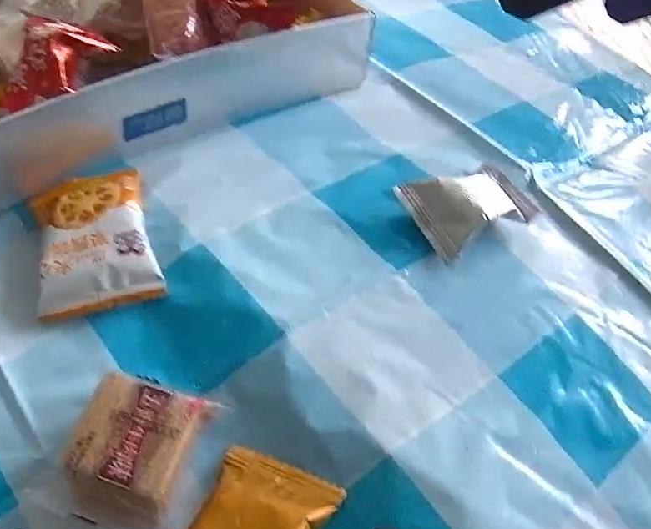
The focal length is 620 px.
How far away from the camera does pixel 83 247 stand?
232 mm

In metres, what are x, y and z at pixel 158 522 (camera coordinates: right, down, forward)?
(-0.051, 0.079, 0.176)

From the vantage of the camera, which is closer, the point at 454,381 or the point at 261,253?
the point at 454,381

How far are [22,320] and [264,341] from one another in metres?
0.10

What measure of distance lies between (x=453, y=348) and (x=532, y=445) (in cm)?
4.6

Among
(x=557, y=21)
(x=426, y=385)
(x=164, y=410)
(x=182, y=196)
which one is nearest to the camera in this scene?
(x=164, y=410)

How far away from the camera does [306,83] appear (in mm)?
315

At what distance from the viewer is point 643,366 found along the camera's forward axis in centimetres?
23.8

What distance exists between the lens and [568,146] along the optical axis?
1.092 ft

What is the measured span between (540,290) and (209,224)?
14.2 cm

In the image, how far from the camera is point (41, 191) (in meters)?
0.26

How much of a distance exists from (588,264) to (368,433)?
142mm

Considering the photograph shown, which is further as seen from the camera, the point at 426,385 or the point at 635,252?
the point at 635,252

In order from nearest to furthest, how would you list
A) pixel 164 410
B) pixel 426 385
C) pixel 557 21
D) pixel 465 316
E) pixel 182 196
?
pixel 164 410, pixel 426 385, pixel 465 316, pixel 182 196, pixel 557 21

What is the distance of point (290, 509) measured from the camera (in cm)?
17.9

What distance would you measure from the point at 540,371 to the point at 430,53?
228mm

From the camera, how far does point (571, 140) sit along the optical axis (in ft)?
1.11

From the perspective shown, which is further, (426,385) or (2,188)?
(2,188)

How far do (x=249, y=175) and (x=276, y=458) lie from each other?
0.436 ft

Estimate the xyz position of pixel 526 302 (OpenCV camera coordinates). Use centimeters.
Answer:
(8.4, 1.3, 25.1)

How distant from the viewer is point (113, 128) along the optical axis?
10.35 inches

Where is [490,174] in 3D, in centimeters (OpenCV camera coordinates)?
(7.8, -4.4, 28.5)

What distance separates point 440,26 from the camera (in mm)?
410
